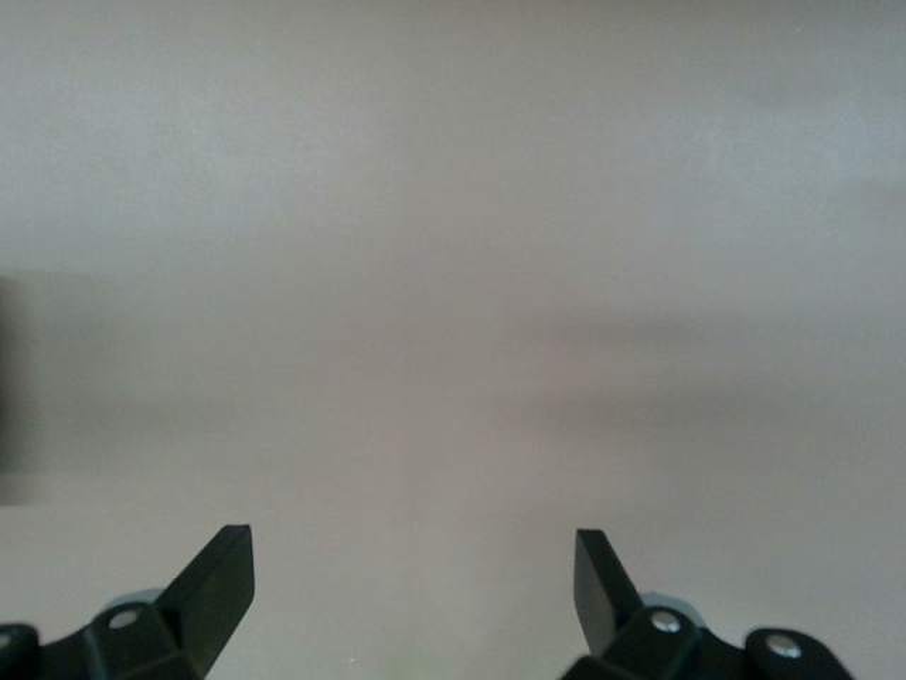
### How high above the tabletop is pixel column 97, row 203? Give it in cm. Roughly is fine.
0 centimetres.

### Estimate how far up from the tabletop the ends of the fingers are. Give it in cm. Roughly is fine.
41 centimetres.

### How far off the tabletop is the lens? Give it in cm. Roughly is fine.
55 centimetres.

